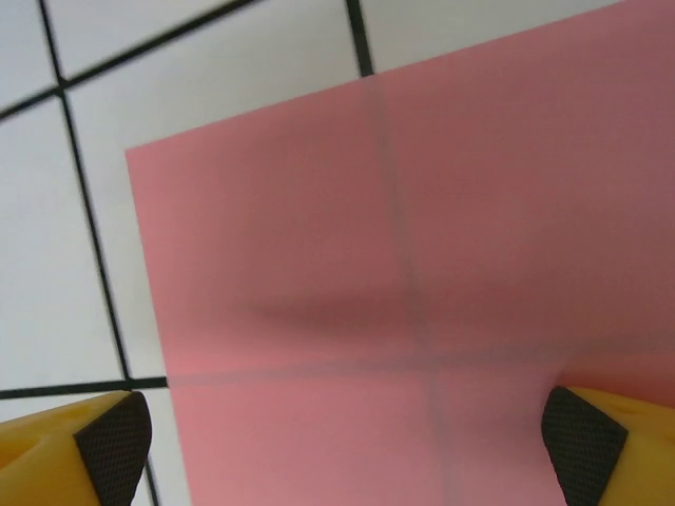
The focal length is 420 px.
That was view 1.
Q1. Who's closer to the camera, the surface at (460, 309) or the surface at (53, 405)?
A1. The surface at (460, 309).

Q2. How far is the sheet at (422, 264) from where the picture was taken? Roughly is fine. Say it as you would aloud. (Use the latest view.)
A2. One hundred millimetres.

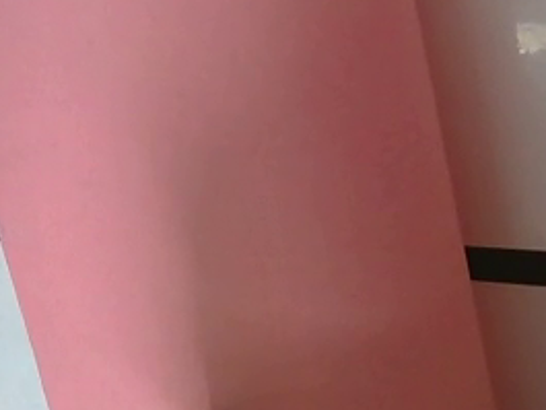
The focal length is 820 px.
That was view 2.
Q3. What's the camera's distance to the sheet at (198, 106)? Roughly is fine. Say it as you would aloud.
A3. Eighty-five millimetres.

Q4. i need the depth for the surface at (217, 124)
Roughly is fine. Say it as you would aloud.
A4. Eighty-four millimetres.

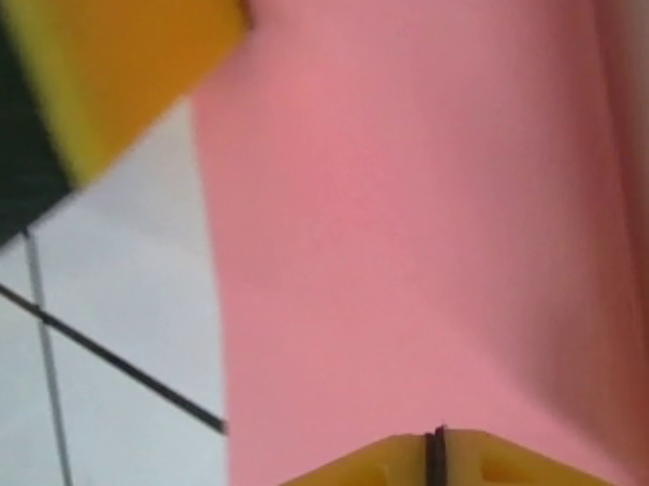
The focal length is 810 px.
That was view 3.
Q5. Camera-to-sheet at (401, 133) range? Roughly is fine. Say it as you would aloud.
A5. One hundred thirteen millimetres.

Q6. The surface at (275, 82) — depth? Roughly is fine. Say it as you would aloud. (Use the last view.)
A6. One hundred thirty-one millimetres.

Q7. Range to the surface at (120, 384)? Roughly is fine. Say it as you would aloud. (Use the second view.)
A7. One hundred eleven millimetres.

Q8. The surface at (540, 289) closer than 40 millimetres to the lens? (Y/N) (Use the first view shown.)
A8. N.

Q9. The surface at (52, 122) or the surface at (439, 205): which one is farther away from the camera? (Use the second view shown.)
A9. The surface at (52, 122).

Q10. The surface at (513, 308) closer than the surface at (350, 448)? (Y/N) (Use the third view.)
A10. Y.

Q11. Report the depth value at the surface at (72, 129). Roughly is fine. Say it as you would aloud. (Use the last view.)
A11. One hundred ten millimetres.

